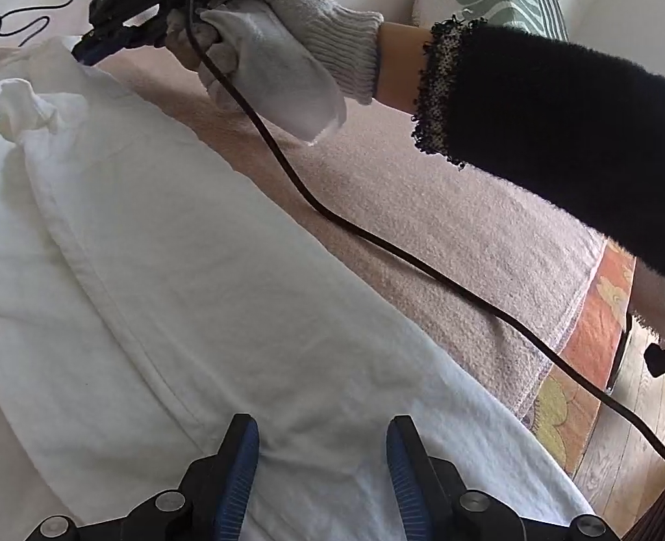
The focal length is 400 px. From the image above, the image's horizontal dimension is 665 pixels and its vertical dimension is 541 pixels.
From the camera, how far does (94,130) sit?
0.195 metres

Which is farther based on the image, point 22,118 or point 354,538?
point 22,118

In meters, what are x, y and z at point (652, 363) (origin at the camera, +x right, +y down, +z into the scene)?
(0.841, 0.206, 0.767)

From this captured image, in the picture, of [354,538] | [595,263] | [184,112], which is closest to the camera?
[354,538]

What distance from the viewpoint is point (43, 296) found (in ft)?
0.396

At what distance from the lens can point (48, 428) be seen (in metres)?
0.090

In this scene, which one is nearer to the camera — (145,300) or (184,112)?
(145,300)

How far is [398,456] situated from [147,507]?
0.067 m

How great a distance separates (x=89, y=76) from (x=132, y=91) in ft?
0.133

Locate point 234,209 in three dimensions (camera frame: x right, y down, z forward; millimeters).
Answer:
(-44, -28, 174)

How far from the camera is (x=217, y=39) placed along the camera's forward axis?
0.705 feet

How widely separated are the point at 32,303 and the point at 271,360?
9.4cm

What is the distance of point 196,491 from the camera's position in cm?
7.4

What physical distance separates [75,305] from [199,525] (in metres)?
0.098

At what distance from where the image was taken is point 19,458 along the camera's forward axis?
0.082 metres

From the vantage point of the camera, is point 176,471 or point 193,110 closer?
point 176,471

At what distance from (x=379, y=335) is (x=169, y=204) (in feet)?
0.356

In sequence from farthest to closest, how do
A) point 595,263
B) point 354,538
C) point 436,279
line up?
point 595,263
point 436,279
point 354,538

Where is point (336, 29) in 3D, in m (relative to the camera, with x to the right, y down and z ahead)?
(0.003, -0.144, 0.206)

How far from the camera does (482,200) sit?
296mm

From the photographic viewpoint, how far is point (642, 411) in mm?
754

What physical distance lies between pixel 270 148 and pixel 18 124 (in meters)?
0.168

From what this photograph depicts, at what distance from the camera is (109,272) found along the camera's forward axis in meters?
0.135
